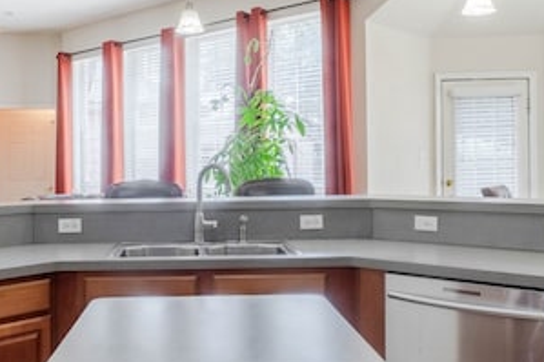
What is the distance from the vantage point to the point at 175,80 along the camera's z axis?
6.45m

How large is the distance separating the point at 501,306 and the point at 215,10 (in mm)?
4641

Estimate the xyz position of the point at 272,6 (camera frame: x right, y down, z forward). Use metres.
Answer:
(-0.01, -1.65, 5.87)

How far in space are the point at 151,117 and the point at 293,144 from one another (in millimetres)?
2007

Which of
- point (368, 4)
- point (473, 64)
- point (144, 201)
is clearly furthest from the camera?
point (473, 64)

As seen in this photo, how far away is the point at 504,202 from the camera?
2.98 meters

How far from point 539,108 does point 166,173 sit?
369cm

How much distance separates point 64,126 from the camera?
7681 millimetres

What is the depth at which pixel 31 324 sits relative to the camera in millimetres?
2527

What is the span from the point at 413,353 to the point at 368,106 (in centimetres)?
308

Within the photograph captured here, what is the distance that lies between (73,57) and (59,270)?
5724mm

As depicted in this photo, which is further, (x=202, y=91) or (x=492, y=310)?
(x=202, y=91)

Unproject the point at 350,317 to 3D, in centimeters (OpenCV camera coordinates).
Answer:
(32, 58, 280)

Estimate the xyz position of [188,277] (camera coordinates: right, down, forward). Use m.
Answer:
(-0.37, 0.42, 2.71)

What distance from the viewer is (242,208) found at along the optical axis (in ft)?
10.9

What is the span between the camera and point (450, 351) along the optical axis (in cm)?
253

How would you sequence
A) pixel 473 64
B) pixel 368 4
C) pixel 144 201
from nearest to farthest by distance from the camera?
pixel 144 201 < pixel 368 4 < pixel 473 64

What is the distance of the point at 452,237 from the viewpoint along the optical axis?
315cm

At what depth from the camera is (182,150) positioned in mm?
6521

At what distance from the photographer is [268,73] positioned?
5.95 meters

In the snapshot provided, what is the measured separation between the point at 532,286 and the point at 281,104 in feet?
11.4

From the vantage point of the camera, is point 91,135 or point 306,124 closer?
point 306,124

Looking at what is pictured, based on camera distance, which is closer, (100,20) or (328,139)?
(328,139)
